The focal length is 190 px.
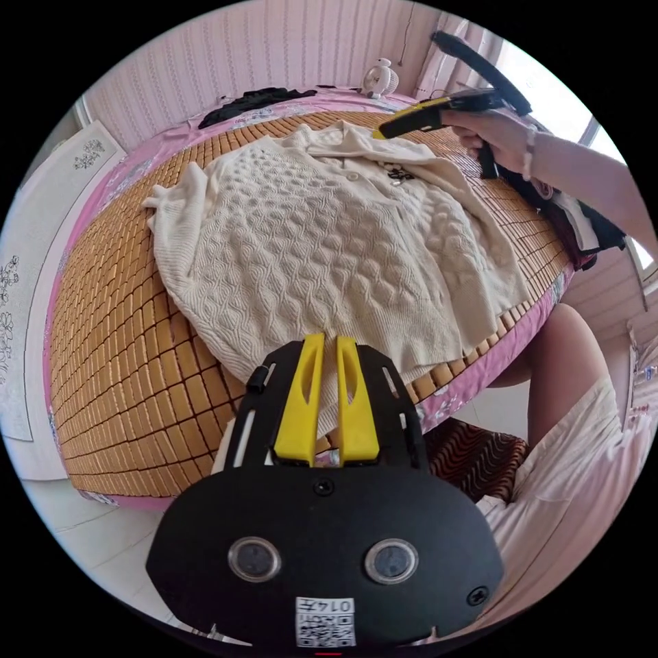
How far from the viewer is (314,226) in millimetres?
256

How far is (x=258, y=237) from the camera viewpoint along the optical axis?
242mm

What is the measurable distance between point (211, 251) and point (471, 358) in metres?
0.405

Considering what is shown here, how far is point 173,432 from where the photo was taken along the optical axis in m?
0.185

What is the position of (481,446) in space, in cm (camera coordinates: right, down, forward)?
(31.9, 23.4, 29.6)

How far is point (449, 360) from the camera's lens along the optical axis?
8.67 inches

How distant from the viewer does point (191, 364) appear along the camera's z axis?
21.1cm

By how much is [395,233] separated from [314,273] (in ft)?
0.426

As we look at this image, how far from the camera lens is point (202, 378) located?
0.209m

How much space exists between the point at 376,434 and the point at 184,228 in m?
0.367

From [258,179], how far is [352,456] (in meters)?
0.442

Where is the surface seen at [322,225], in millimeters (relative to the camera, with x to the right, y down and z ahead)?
(-13, -162, 257)

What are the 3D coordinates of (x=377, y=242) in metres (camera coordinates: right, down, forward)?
(0.063, -0.127, 0.242)

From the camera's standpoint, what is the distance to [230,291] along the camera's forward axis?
22.3 centimetres

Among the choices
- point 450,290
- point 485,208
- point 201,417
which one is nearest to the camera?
point 201,417

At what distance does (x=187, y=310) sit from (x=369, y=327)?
0.228 meters

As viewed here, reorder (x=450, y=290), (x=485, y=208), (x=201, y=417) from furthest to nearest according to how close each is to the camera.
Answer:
(x=485, y=208) → (x=450, y=290) → (x=201, y=417)

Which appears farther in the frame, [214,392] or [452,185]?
[452,185]

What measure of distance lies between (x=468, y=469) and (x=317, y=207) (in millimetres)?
562

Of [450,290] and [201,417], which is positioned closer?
[201,417]

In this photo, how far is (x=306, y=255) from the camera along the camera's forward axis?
243 millimetres

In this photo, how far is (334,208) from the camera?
0.868 feet
